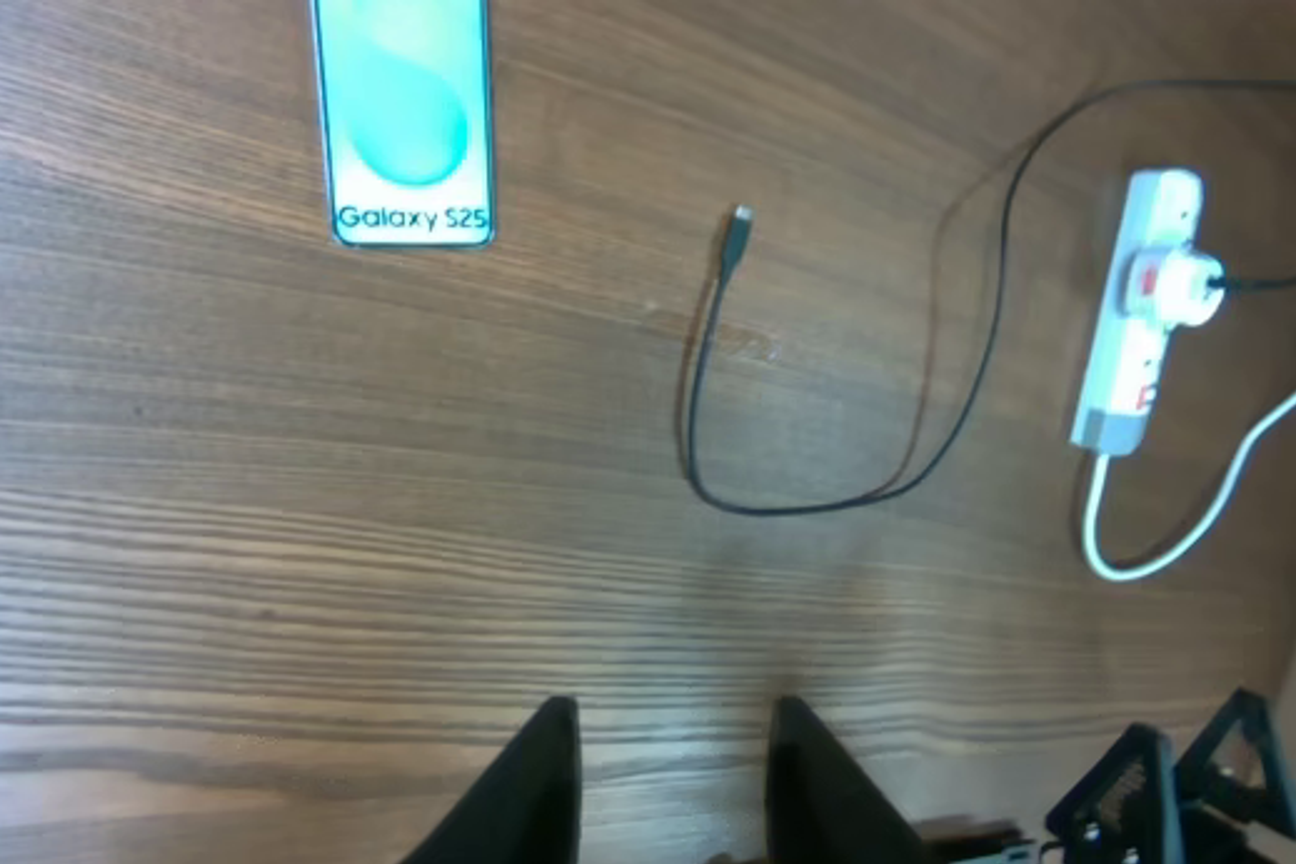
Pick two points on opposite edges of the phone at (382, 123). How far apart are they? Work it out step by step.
Physical span ~ 7.0 cm
Endpoints: (323, 126), (490, 120)
Span in the image = sqrt((490 - 323)**2 + (126 - 120)**2) = 167 px
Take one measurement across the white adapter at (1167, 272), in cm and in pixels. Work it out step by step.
Physical span ~ 20.4 cm
Endpoints: (1123, 453), (1192, 172)
Span in the image = sqrt((1192 - 1123)**2 + (453 - 172)**2) = 289 px
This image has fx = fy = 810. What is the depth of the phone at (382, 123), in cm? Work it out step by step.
Depth = focal length * physical span / span in the image = 810 * 7.0 / 167 = 34.0 cm
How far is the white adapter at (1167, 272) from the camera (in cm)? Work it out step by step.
Depth = focal length * physical span / span in the image = 810 * 20.4 / 289 = 57.2 cm
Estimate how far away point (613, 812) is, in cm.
49.2
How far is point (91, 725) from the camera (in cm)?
35.1
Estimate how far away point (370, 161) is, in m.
0.346
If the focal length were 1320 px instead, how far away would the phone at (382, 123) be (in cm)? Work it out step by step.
Depth = focal length * physical span / span in the image = 1320 * 7.0 / 167 = 55.3 cm
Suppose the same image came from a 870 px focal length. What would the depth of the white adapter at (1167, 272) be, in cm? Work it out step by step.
Depth = focal length * physical span / span in the image = 870 * 20.4 / 289 = 61.4 cm
